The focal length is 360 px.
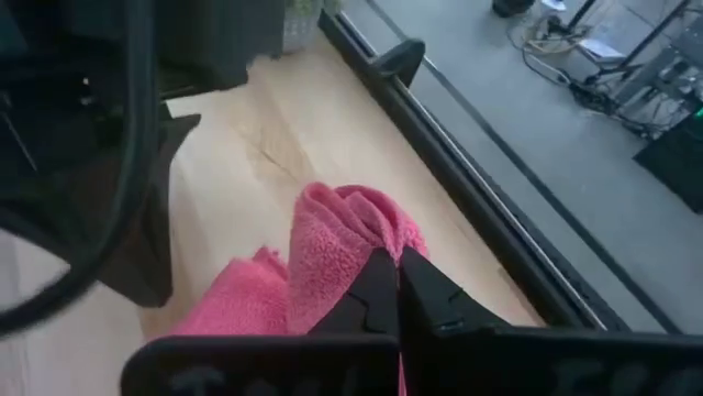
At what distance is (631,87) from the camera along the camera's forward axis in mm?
2387

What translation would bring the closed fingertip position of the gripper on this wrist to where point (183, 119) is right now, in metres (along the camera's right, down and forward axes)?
(-0.076, -0.050, 0.030)

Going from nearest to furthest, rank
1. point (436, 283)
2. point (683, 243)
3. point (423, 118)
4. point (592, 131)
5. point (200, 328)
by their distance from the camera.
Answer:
point (436, 283), point (200, 328), point (423, 118), point (683, 243), point (592, 131)

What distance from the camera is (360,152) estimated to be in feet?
0.962

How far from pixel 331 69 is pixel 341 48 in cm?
3.6

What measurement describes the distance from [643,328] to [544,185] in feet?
2.305

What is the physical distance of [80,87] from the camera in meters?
0.102

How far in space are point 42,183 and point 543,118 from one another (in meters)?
2.413

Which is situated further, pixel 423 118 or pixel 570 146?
pixel 570 146

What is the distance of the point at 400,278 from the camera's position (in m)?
0.085

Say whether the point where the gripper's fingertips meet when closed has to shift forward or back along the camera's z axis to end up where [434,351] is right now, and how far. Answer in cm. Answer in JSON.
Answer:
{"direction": "back", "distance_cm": 4.7}

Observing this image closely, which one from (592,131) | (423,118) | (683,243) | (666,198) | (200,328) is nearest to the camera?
(200,328)

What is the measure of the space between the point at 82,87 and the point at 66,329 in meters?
0.129

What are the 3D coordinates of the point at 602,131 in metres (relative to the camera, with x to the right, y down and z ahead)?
(1.573, -0.431, 2.216)

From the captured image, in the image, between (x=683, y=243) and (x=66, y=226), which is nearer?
(x=66, y=226)

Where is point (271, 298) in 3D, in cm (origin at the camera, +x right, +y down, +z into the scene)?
(-4.1, 5.0, 18.3)

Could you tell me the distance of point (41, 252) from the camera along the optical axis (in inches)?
7.25

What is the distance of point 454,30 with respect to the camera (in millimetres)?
2510

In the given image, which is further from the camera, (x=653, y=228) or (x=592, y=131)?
(x=592, y=131)

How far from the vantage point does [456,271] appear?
9.84 inches

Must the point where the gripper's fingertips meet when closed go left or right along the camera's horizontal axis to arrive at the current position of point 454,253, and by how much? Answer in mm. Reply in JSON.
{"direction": "right", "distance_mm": 64}

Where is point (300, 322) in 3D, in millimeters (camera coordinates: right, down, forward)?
(-19, 45, 130)

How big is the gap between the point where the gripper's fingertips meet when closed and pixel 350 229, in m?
0.021

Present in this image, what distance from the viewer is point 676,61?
217.5 centimetres

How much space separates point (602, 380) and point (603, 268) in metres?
1.819

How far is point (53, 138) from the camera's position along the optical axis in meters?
0.095

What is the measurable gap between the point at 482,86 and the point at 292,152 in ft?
7.070
